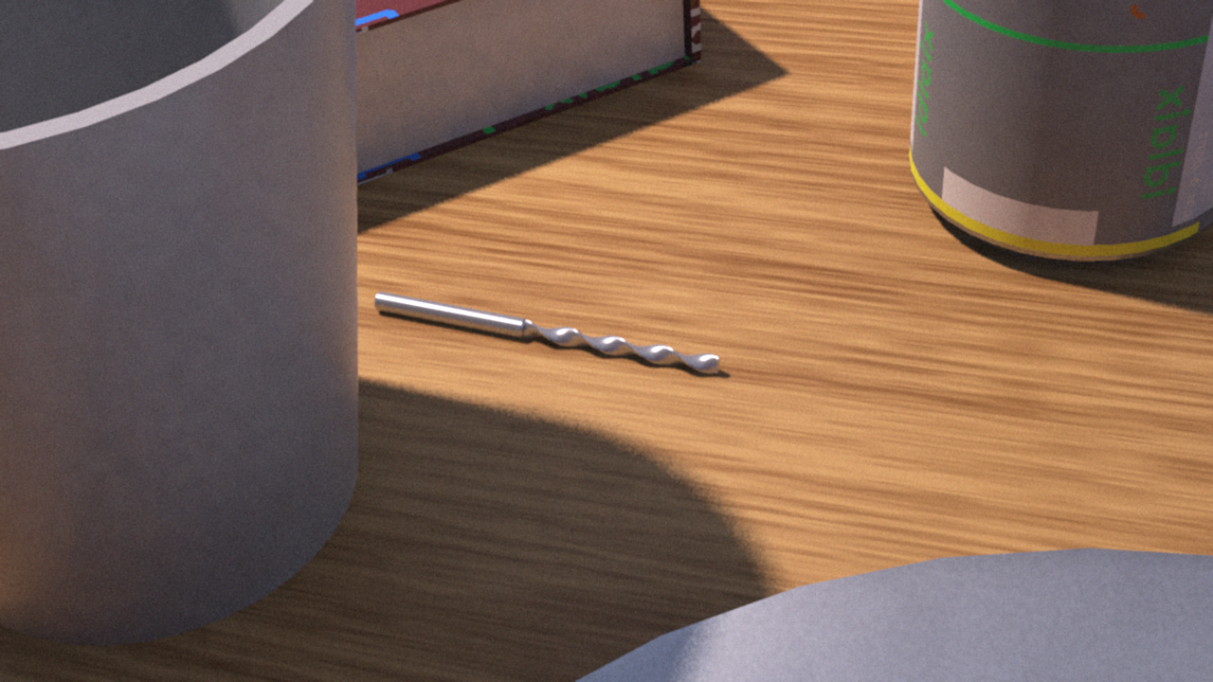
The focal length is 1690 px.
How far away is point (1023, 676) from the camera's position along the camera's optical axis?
193 mm

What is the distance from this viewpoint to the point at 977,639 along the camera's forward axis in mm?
196

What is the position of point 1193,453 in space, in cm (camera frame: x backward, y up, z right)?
(-23.6, -1.6, 8.2)

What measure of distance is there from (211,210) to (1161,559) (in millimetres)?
118

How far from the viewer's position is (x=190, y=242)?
0.178 m

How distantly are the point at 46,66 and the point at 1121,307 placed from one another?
163mm

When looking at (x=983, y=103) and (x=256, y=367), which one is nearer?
(x=256, y=367)

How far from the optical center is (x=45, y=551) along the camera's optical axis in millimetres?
205

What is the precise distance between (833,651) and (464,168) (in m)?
0.135

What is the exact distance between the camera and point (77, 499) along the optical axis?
19.7cm

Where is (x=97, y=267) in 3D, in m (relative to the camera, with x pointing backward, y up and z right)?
(-0.173, 0.008, -0.052)

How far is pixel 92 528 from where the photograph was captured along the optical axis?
202mm

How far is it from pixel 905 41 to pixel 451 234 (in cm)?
10.1

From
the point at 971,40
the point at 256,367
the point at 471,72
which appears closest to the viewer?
the point at 256,367

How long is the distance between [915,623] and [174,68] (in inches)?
4.98

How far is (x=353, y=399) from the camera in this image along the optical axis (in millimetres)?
229

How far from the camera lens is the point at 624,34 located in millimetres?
314

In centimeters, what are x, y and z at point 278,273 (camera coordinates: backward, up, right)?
(-19.2, 0.8, -3.7)

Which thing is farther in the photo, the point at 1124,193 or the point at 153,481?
the point at 1124,193

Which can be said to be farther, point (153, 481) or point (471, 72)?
point (471, 72)

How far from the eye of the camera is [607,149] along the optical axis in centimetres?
30.3

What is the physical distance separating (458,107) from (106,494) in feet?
0.412

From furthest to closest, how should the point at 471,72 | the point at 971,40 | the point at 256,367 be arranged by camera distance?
the point at 471,72
the point at 971,40
the point at 256,367
